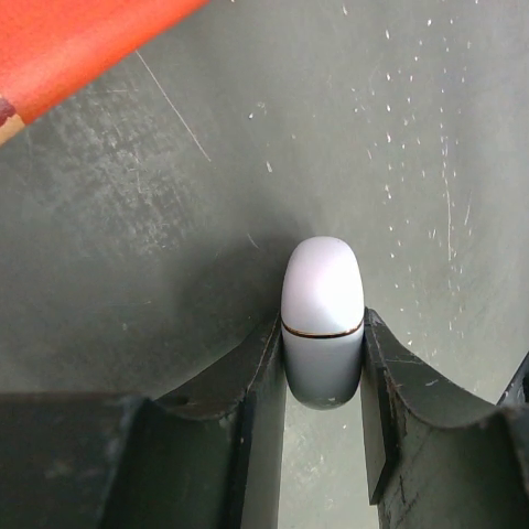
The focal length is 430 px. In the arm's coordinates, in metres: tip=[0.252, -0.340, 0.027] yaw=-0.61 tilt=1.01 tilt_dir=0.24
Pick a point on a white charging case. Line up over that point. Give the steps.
White charging case: pixel (322, 298)
Going straight down, the gripper lands at: (297, 312)
Gap right in the image ≈ -0.022 m, ignoring height (the point only appears right of the landing spot because of the viewpoint)
Gap up in the image ≈ 0.016 m
Image right, in the arm's axes = (cos(yaw), sin(yaw)) = (cos(-0.61), sin(-0.61)) = (0.820, -0.573)
Image up, in the arm's axes = (-sin(yaw), cos(yaw)) = (0.573, 0.820)
Move = gap right × image right + gap up × image up = -0.022 × (0.820, -0.573) + 0.016 × (0.573, 0.820) = (-0.009, 0.026) m
New position = tip + move = (0.252, -0.340) + (-0.009, 0.026) = (0.243, -0.314) m
Length of the move = √((-0.009)² + 0.026²) = 0.028 m
Lined up to begin with (within 0.02 m)? 0.028 ≥ 0.02, so no
